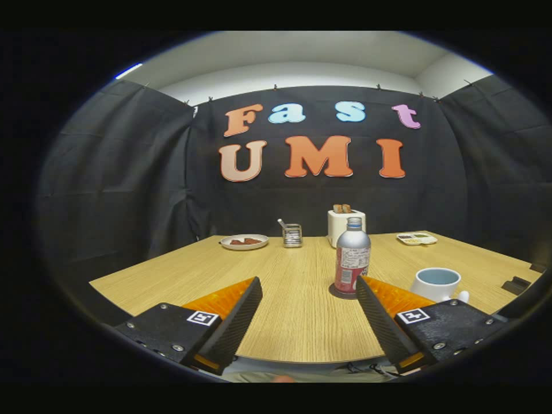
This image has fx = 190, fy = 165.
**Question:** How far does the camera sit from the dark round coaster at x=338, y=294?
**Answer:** 0.324m

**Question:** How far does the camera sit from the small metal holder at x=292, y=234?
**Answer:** 0.695m

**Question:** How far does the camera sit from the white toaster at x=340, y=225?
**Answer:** 0.636m

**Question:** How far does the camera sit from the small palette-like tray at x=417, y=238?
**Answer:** 0.612m

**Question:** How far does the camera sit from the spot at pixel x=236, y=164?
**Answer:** 0.999m

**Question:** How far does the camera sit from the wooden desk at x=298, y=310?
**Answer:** 0.282m

